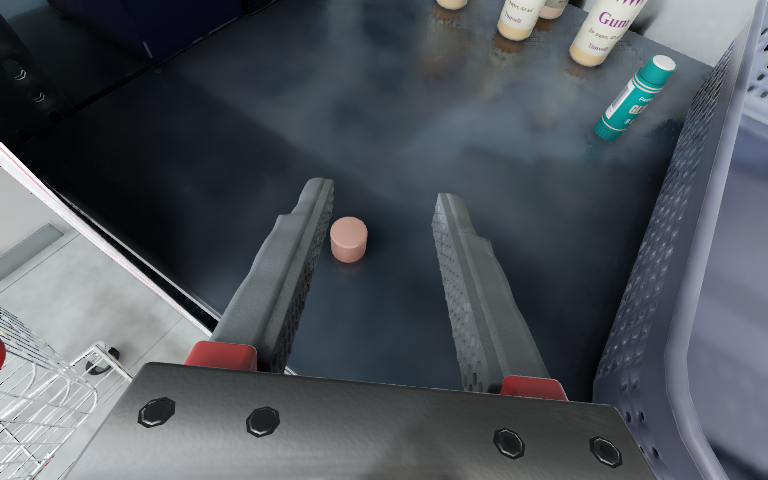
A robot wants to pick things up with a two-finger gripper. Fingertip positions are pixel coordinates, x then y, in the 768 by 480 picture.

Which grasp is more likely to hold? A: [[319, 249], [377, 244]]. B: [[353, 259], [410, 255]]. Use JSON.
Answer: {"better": "A", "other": "finger_hits_object"}

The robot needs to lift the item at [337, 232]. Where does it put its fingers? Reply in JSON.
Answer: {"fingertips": [[313, 244], [382, 245]]}

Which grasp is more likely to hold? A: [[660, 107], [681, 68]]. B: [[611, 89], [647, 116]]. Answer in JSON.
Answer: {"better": "B", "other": "finger_hits_object"}

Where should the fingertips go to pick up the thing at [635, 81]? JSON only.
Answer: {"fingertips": [[608, 85], [660, 114]]}

